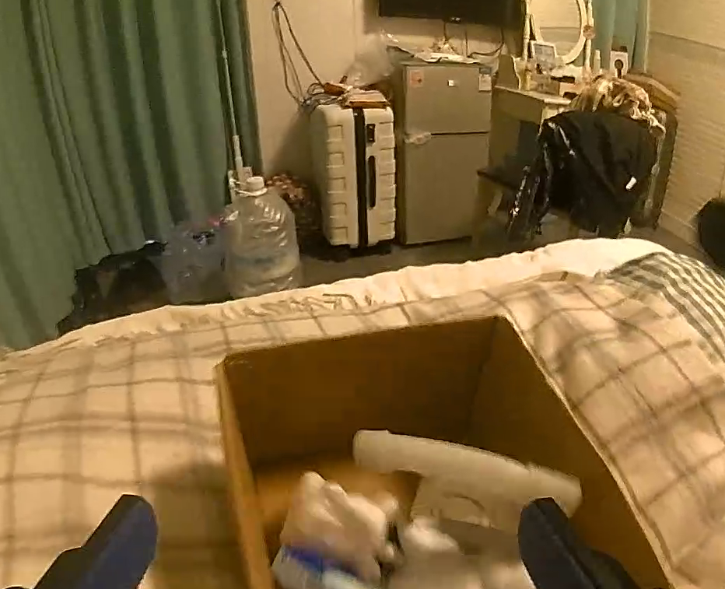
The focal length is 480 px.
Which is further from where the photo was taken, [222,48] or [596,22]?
[596,22]

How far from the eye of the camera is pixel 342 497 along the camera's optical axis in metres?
0.261

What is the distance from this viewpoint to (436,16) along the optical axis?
1.942 meters

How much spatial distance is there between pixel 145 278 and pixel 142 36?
108.2 centimetres

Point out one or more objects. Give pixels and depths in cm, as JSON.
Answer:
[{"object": "long white plastic tube", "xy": [464, 463], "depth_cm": 23.5}, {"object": "small silver fridge", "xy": [445, 147], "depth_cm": 190.9}, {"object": "open brown cardboard box", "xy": [355, 373], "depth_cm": 30.1}, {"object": "blue-and-white packet", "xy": [340, 587], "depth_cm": 20.9}, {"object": "white suitcase", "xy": [355, 170], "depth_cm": 181.6}]

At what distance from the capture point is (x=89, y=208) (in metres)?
1.909

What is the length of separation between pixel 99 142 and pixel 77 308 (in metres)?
0.757

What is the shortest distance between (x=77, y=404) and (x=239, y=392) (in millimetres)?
147

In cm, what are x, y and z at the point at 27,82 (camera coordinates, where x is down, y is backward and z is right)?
(-93.9, -147.0, -132.6)

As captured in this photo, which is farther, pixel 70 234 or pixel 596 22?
pixel 596 22

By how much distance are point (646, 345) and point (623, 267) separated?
0.165m

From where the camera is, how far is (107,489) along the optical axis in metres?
0.257

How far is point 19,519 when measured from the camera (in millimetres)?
212

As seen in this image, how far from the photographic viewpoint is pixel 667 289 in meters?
0.406

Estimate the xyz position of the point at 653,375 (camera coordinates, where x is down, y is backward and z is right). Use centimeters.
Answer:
(5.6, -33.2, 23.7)

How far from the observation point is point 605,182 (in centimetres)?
124.9

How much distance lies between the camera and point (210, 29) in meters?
1.785

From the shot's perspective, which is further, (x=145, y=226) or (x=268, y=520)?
(x=145, y=226)
